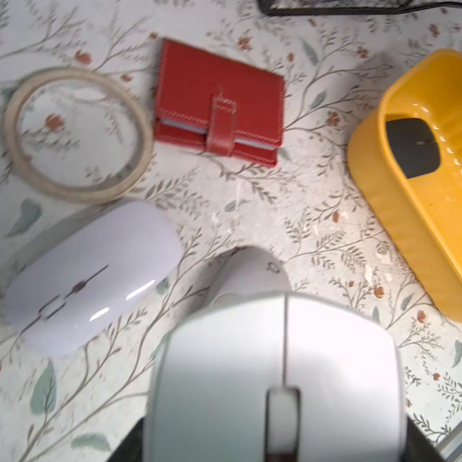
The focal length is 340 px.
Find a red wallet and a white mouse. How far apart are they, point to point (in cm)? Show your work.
Red wallet: pixel (219, 101), depth ≈ 26.7 cm
White mouse: pixel (95, 275), depth ≈ 21.2 cm
Difference across the image ≈ 14.1 cm
Depth difference = 26.7 - 21.2 = 5.5 cm
Distance = √(difference across the image² + depth difference²) = √(14.1² + 5.5²) = 15.1 cm
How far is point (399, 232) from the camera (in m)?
0.318
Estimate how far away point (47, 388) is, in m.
0.214
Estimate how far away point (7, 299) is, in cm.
20.1
